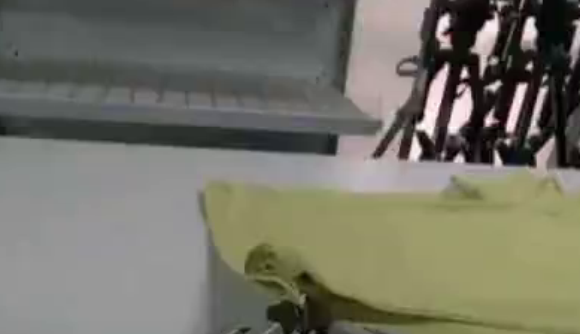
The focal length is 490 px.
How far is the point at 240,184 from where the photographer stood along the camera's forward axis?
46.7cm

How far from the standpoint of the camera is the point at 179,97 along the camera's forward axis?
3.497ft

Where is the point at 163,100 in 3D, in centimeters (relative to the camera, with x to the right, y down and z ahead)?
(-26.5, -13.7, 102.5)

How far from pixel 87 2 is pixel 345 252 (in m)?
1.108

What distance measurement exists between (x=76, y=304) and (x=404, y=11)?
1319 millimetres

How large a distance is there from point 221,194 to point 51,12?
1008 mm

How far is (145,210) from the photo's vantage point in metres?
0.412

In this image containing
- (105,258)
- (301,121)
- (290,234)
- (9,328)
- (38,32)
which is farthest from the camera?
(38,32)

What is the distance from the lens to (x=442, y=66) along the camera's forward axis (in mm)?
1279

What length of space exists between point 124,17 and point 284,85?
438 mm

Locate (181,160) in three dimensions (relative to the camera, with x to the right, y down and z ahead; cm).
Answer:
(-11.9, -0.7, 53.5)

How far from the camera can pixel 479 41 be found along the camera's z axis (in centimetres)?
126.8

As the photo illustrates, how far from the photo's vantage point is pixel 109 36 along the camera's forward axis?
124.8 cm

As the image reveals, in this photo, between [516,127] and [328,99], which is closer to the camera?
[328,99]

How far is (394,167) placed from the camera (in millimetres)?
607

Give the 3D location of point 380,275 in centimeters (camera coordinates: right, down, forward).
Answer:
(6.3, 7.5, 34.0)

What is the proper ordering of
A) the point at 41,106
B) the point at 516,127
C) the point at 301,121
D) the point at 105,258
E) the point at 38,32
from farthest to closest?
1. the point at 516,127
2. the point at 38,32
3. the point at 301,121
4. the point at 41,106
5. the point at 105,258

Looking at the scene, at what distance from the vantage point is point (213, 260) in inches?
13.83

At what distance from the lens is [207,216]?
15.88 inches

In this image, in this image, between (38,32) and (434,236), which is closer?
(434,236)

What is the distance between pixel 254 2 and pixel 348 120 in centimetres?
44.8

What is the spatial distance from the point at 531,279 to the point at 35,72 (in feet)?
3.658

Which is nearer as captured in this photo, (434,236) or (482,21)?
(434,236)
